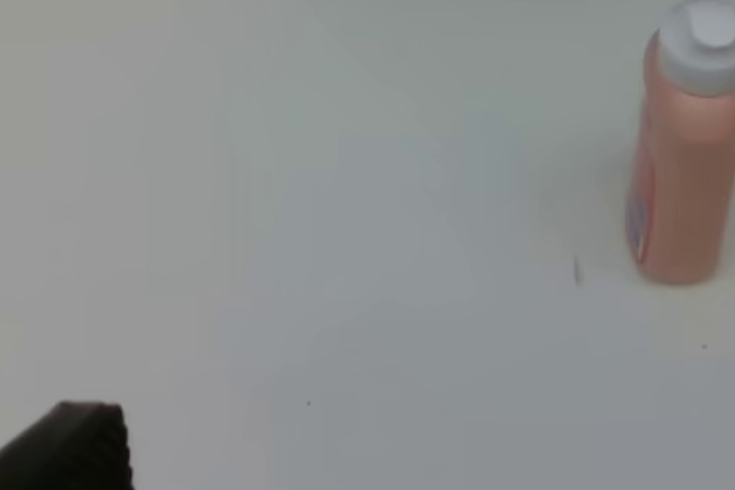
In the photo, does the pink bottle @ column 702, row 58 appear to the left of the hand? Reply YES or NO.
NO
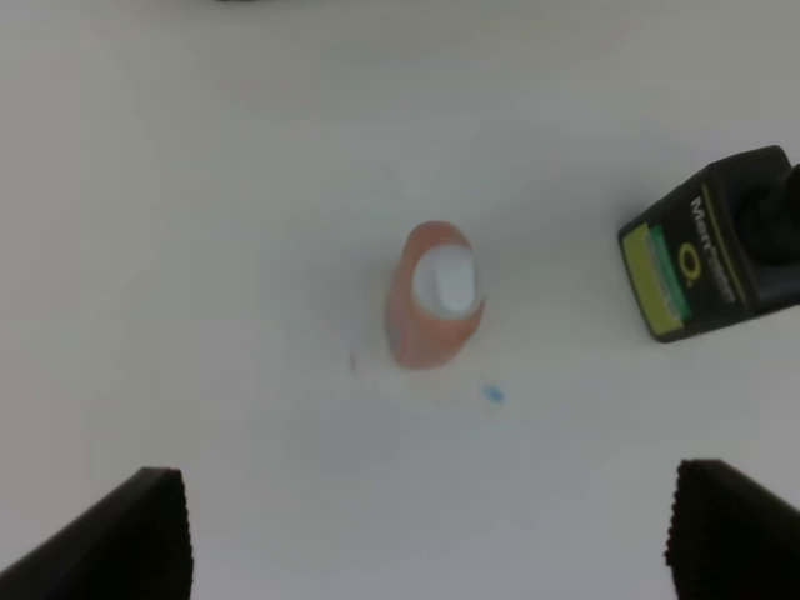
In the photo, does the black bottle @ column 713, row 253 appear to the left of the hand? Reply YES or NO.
NO
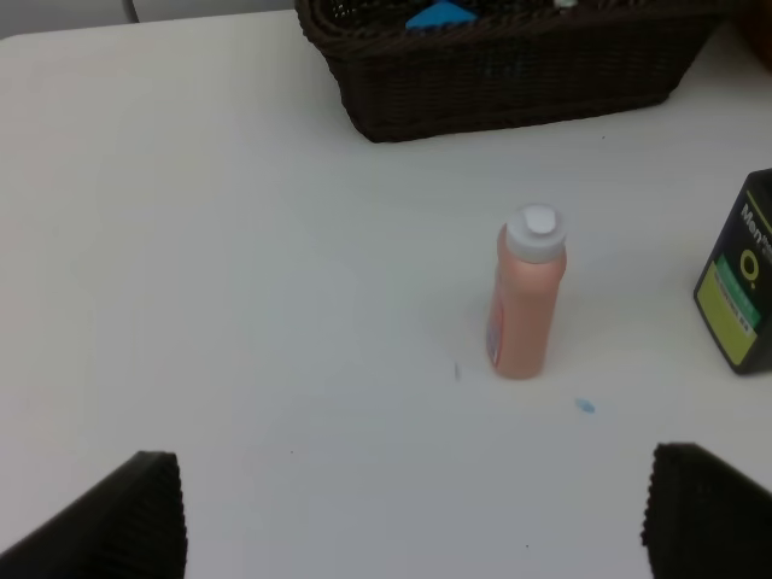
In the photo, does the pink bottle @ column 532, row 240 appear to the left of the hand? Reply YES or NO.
NO
